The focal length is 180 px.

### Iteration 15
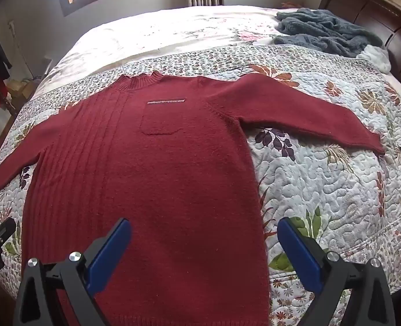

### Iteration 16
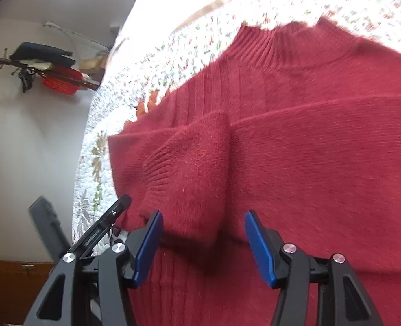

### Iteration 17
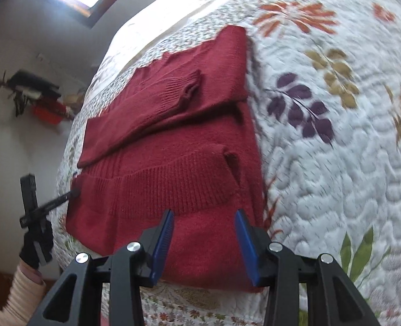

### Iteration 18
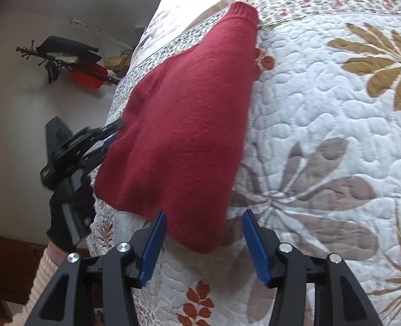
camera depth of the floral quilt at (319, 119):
12.4 centimetres
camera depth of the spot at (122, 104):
58.7 centimetres
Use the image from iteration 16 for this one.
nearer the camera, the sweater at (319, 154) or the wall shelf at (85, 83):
The sweater
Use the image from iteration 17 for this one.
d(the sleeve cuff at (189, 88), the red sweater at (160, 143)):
9.1 centimetres
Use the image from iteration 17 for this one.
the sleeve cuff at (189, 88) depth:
24.2 centimetres
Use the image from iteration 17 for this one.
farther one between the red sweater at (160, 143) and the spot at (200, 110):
The red sweater at (160, 143)
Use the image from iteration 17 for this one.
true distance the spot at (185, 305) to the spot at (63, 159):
82.2 centimetres
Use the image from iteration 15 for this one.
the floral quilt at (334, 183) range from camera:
24.5 centimetres
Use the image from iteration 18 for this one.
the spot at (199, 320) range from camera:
16.0 centimetres
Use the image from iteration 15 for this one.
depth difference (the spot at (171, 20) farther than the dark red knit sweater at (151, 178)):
52.9 centimetres
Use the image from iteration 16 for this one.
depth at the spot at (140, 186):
24.2 centimetres
